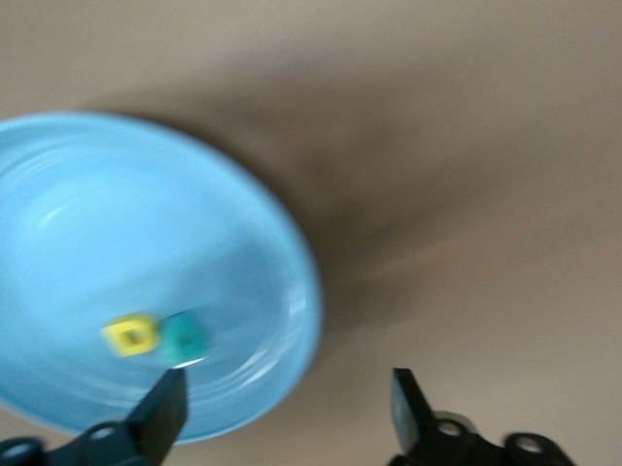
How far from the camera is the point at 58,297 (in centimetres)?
20.4

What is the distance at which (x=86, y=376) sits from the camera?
22.5cm

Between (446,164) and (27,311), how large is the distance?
23.7 centimetres

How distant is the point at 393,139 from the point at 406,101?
1.8 cm

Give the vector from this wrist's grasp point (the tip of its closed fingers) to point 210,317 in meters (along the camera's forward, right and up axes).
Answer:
(0.048, -0.048, 0.017)

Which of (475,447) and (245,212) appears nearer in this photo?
(475,447)

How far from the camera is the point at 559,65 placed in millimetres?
169

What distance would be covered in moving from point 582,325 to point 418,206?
0.140m

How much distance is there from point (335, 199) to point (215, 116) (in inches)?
2.74

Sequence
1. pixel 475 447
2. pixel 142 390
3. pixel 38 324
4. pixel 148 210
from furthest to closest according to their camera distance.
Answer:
1. pixel 142 390
2. pixel 38 324
3. pixel 148 210
4. pixel 475 447

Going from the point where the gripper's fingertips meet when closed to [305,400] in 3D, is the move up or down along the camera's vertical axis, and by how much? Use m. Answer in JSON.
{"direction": "down", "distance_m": 0.046}

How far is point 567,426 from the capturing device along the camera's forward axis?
0.272 metres

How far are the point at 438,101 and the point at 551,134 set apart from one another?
60mm

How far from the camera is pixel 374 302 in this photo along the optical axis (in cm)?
21.9

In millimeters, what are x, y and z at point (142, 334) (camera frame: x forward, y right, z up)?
(212, -97, -55)

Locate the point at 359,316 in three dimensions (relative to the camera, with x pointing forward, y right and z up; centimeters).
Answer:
(22.2, 2.7, -4.7)

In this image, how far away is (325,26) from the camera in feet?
0.519

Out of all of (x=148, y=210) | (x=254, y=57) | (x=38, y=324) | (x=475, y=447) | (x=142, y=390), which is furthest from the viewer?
(x=142, y=390)

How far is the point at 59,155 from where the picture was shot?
16.9 cm

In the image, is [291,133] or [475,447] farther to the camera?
[291,133]

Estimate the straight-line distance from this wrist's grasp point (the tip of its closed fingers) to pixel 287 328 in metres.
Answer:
0.043

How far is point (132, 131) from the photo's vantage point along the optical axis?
149mm

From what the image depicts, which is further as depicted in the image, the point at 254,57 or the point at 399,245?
the point at 399,245

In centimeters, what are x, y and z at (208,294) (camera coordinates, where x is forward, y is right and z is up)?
(20.6, -5.8, -3.1)

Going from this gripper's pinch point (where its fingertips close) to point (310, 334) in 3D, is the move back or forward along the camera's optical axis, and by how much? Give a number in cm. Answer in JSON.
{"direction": "forward", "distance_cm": 3.4}

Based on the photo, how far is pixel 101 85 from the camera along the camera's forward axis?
16.4 centimetres

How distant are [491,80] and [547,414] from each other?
0.236 meters
